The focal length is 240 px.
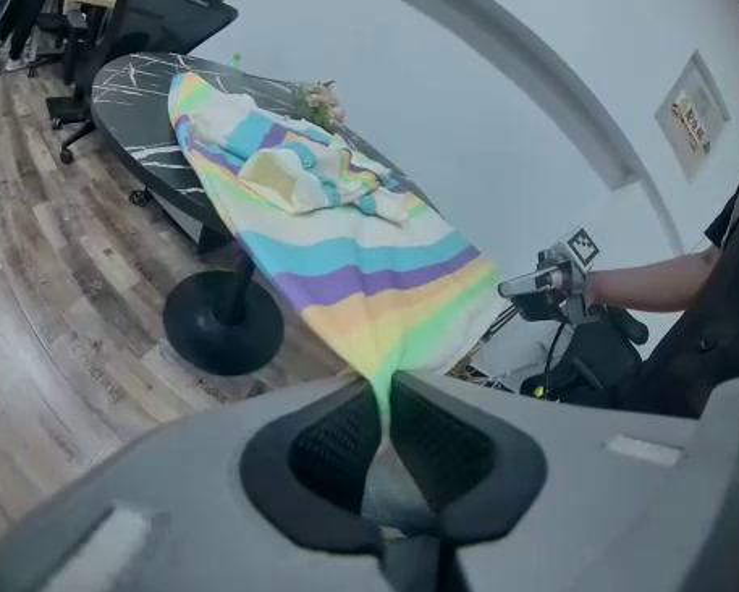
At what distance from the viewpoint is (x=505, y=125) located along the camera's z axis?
0.814 metres

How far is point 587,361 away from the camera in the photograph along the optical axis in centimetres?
82.9

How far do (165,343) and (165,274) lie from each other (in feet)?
0.924

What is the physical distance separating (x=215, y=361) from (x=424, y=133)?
1.200 m

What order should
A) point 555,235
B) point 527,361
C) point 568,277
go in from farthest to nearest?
point 527,361
point 555,235
point 568,277

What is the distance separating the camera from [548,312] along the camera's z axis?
37.3 cm

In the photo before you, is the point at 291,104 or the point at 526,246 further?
the point at 526,246

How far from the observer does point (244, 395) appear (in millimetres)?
738

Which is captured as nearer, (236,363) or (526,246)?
(236,363)

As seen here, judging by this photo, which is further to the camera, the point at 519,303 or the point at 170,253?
the point at 170,253

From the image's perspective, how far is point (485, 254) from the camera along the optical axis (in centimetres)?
115.6

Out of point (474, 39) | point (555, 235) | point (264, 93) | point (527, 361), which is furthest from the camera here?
point (527, 361)

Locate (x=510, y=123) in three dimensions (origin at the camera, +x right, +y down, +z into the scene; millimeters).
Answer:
(619, -731, 805)

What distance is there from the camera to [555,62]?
54.6cm

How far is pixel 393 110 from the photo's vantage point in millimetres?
882

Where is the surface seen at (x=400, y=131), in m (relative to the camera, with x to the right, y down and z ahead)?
(0.135, -0.726, 0.929)

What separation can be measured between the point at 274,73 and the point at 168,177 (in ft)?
4.136

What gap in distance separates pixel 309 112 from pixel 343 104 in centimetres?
55.8

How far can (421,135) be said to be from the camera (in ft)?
3.013

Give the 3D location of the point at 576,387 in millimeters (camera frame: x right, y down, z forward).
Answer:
(826, 407, 808)

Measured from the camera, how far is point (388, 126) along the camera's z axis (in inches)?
36.50

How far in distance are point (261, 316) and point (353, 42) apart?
4.102 feet

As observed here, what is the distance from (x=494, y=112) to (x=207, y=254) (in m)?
1.390
